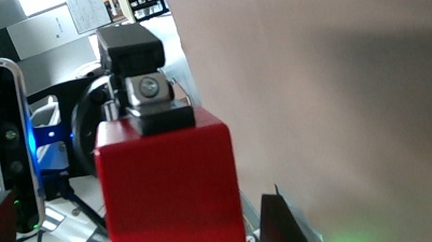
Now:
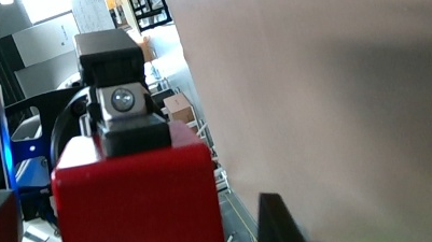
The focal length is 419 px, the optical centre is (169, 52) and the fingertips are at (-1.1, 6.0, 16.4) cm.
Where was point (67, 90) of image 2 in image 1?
[83, 80]
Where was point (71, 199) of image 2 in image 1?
[111, 171]
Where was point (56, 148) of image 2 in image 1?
[78, 133]
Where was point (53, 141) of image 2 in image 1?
[74, 126]
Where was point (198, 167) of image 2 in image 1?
[220, 143]
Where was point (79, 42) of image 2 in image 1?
[102, 36]
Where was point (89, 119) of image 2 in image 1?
[117, 105]
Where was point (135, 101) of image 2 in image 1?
[159, 88]
